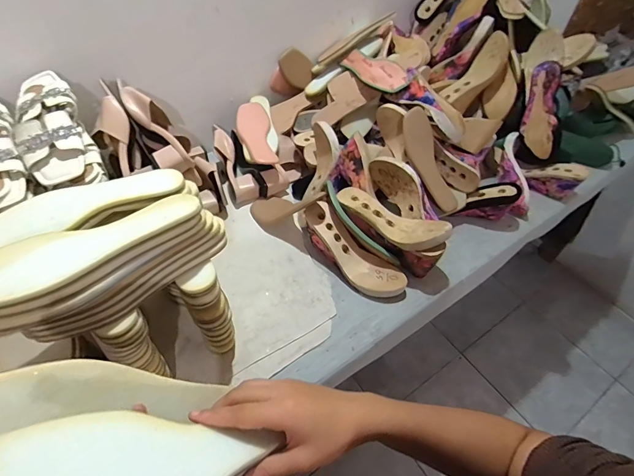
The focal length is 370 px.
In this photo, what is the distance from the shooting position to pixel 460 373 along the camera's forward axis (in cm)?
132.1

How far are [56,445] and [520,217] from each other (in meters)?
0.915

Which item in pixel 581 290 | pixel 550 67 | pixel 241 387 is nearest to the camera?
pixel 241 387

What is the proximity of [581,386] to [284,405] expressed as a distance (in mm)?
1441

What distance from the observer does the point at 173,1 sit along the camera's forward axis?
794 millimetres

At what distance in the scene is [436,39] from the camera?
1.017 meters

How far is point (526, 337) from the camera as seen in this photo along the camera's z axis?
4.628 feet

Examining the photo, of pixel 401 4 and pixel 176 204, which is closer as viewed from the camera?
pixel 176 204

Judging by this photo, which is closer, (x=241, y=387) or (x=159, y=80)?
(x=241, y=387)

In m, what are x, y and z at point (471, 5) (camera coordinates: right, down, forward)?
(0.399, -0.598, 0.948)

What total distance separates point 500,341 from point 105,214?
4.614 feet

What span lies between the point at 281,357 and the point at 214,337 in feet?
0.410

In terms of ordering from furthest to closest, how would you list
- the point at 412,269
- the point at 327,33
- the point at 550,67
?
the point at 327,33
the point at 550,67
the point at 412,269

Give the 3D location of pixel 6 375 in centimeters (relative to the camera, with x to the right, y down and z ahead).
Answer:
(-20.9, 9.2, 24.7)

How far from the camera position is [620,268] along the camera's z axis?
1.383m

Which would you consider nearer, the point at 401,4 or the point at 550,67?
the point at 550,67

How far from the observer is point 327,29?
1.002m

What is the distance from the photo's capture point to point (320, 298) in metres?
0.720

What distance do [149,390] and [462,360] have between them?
128.8cm

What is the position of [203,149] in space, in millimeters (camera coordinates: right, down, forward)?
(-293, -230, 954)

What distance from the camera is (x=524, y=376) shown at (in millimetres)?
1330

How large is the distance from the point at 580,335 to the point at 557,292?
180 millimetres

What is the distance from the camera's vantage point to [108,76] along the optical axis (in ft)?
2.699
